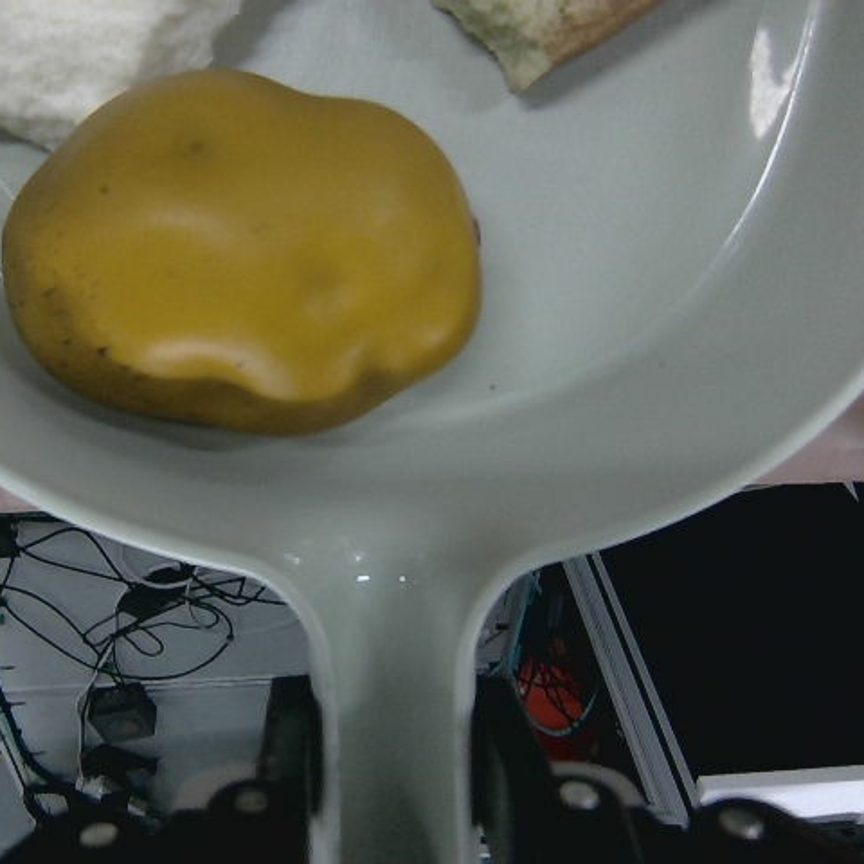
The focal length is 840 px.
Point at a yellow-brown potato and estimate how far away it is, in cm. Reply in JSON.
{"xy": [242, 252], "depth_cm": 14.3}
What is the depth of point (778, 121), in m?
0.184
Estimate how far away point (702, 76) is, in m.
0.188
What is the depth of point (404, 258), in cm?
15.0
